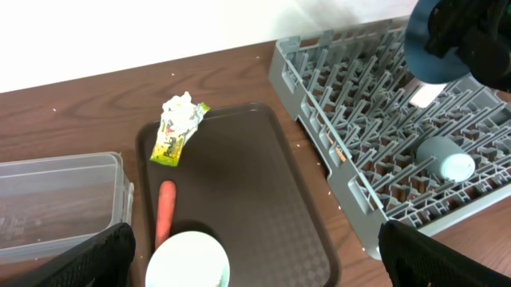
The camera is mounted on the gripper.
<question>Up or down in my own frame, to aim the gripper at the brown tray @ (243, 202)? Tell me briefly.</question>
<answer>You'd move down.</answer>
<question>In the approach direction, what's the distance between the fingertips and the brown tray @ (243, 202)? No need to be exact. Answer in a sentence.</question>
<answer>In the pointing direction, the distance still to close between the jaws and the brown tray @ (243, 202) is 0.32 m.</answer>
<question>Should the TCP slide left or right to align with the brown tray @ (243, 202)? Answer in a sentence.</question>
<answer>In the photo, the brown tray @ (243, 202) is found to the left of the gripper.</answer>
